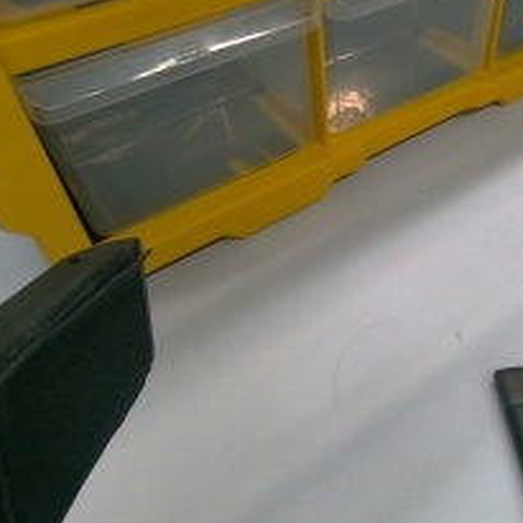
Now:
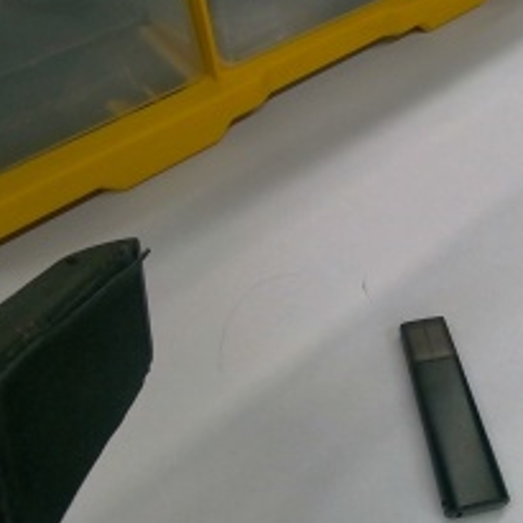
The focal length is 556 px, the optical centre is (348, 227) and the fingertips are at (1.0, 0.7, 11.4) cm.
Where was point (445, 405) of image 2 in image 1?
out of view
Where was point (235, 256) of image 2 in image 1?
[342, 302]
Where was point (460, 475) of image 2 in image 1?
out of view
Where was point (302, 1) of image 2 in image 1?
[395, 76]
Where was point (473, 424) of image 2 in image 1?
out of view
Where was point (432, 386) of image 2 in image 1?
out of view
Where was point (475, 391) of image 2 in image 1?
out of view
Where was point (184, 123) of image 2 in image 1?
[296, 182]
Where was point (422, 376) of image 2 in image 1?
[517, 418]
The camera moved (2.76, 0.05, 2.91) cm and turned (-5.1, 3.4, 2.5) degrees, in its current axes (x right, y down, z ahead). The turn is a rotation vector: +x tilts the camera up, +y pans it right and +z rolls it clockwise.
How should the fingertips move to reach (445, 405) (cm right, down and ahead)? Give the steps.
Same point in image 1: out of view, so can't triangulate
Depth ≈ 16.9 cm
Right of the camera = (x - centre x) × depth / focal length = (445 - 348) × 16.9 / 556 = 2.9 cm
Down from the camera = (y - centre y) × depth / focal length = (405 - 227) × 16.9 / 556 = 5.4 cm
Offset = (right, down, depth) - fingertips = (2.9, 5.4, 16.9) - (1.0, 0.7, 11.4) = (1.9, 4.7, 5.5) cm
If I closed now, would that point be between the fingertips? no
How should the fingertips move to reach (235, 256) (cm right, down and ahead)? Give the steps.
Same point in image 1: (342, 302)
Lens distortion: small
Without the rotation = (342, 302) rotated by (5.1, -3.4, -2.5) degrees = (311, 253)
Parallax in x = 311 - 235 = 76 px
Pixels from centre = 311 - 348 = -37 px
Depth = (focal length × move right - pixels from centre × move ahead) / parallax = (556 × 2.76 - (-37) × 2.91) / 76 = (1534.56 - (-107.67)) / 76 = 1642.23 / 76 = 21.6 cm
Right of the camera = (x - centre x) × depth / focal length = (235 - 348) × 21.6 / 556 = -4.4 cm
Down from the camera = (y - centre y) × depth / focal length = (256 - 227) × 21.6 / 556 = 1.1 cm
Offset = (right, down, depth) - fingertips = (-4.4, 1.1, 21.6) - (1.0, 0.7, 11.4) = (-5.4, 0.4, 10.2) cm
If I closed now, would that point be between the fingertips? no
